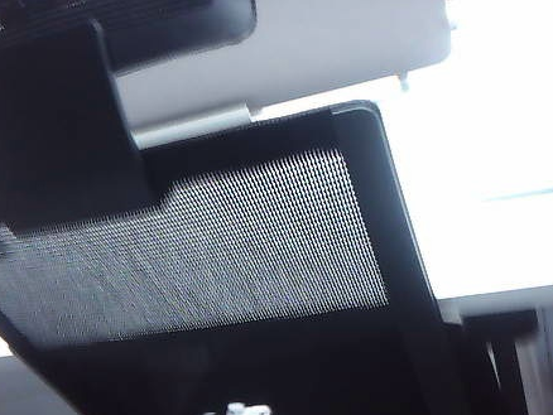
### does the chair at <182, 240> exceed 200 millimeters in distance from the camera
yes

### What distance is the spot at pixel <255, 81> from the camera at? Use a full sentence.
The spot at pixel <255, 81> has a depth from the camera of 1197 millimeters.

### How much distance lies between the spot at pixel <217, 358> and the chair at <182, 240>, point to point? Use a full sentence.
The distance of the spot at pixel <217, 358> from the chair at <182, 240> is about 154 millimeters.

### Checking: how far is the spot at pixel <522, 265> from my camera right now? Use a full sentence.
The camera sees the spot at pixel <522, 265> at a depth of 555 millimeters.

### How far from the spot at pixel <255, 81> is the spot at pixel <306, 254>? Use a full sentence.
The spot at pixel <255, 81> lies at a distance from the spot at pixel <306, 254> of about 793 millimeters.

### distance camera the spot at pixel <306, 254>
Use a full sentence.
From the viewpoint of this photo, the spot at pixel <306, 254> is 467 millimeters away.

### How do the spot at pixel <217, 358> and the spot at pixel <345, 10> compare, which is closer to the camera? Use a full sentence.
Of the spot at pixel <217, 358> and the spot at pixel <345, 10>, the camera is closer to the spot at pixel <217, 358>.

